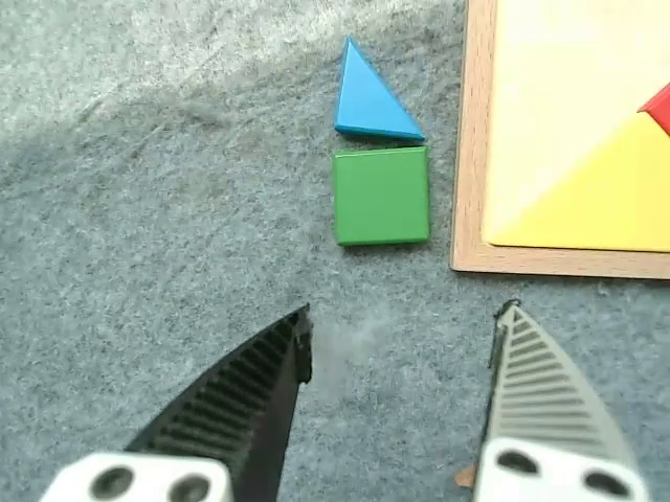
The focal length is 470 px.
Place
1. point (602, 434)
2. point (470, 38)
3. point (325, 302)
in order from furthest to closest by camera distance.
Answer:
1. point (325, 302)
2. point (470, 38)
3. point (602, 434)

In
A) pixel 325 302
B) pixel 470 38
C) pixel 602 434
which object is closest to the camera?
pixel 602 434

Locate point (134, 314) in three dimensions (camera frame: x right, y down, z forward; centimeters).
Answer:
(-8.4, 2.6, 19.9)

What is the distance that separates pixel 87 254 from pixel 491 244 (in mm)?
165

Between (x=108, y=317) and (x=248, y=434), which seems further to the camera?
(x=108, y=317)

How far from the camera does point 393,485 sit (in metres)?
0.197

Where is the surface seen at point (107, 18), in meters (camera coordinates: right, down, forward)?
(-0.092, -0.095, 0.192)

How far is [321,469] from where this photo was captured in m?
0.201

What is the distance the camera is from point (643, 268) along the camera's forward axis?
17.0 centimetres

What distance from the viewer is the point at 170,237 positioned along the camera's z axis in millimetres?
196

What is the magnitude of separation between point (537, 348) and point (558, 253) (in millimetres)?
82

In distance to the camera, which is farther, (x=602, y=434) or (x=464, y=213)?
(x=464, y=213)

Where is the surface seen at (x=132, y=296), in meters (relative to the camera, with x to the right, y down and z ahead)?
(-0.085, 0.019, 0.199)

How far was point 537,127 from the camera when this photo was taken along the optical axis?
17.4 centimetres

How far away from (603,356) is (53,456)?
237 mm

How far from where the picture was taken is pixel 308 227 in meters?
0.190

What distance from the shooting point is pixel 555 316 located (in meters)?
0.183

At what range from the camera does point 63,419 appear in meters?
0.208

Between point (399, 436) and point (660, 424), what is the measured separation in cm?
10.1

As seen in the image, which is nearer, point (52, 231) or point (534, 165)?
point (534, 165)

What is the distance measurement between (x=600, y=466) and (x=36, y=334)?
0.217m

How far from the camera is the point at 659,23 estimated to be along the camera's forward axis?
16.7cm

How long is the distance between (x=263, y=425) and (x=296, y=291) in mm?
102
